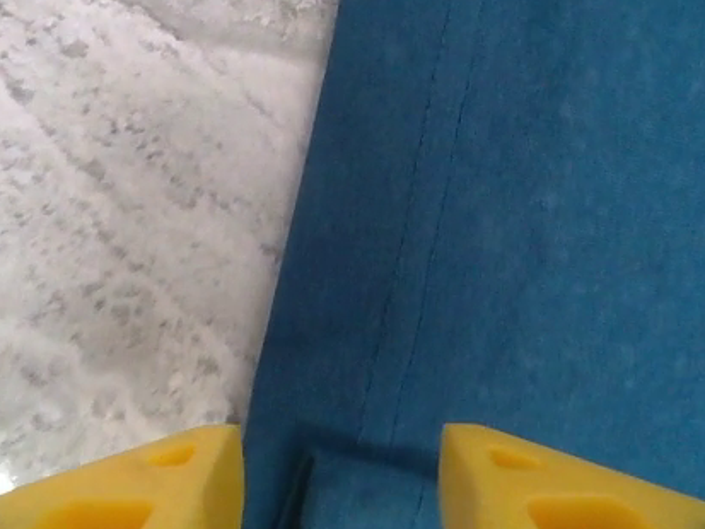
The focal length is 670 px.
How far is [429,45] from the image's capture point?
112 millimetres

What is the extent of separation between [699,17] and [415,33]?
0.06m

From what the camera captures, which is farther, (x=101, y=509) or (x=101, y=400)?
(x=101, y=400)

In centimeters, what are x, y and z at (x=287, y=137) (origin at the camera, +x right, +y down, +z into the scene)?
(-1.1, -2.1, 11.0)

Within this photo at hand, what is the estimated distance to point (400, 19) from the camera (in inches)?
4.33

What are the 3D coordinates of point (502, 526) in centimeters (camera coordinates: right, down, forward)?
(1.4, 2.5, 6.7)

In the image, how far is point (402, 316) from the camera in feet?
0.39

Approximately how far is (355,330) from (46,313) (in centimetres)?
5.0

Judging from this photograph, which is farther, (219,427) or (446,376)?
(446,376)

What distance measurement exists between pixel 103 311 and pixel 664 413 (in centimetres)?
10.7

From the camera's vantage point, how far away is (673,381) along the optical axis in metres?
0.13

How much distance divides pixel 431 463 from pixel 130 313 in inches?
2.33

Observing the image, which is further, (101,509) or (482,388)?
(482,388)

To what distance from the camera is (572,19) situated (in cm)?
11.8

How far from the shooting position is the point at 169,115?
10.4cm

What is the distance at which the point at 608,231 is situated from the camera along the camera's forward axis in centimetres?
12.6

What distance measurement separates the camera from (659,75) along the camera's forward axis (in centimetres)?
12.3

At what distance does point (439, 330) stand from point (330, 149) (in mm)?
37

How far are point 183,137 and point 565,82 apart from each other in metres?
0.07

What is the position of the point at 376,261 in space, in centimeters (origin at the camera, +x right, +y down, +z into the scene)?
(0.4, -0.1, 11.6)

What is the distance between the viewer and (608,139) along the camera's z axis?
12.3 centimetres
